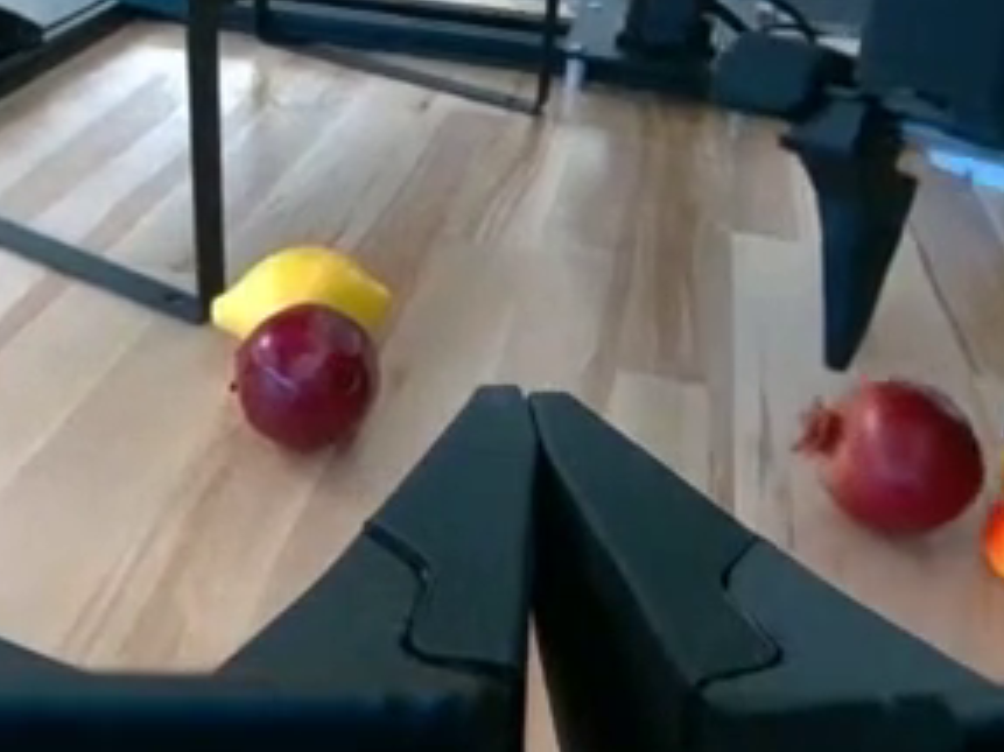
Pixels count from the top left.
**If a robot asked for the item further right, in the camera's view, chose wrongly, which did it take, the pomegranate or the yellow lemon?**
The yellow lemon.

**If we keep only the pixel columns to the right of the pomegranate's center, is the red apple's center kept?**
No.

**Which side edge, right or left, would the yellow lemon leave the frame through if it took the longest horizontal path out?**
Right.

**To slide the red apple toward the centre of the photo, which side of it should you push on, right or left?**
Left.

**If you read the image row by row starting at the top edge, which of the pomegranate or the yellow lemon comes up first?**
The yellow lemon.

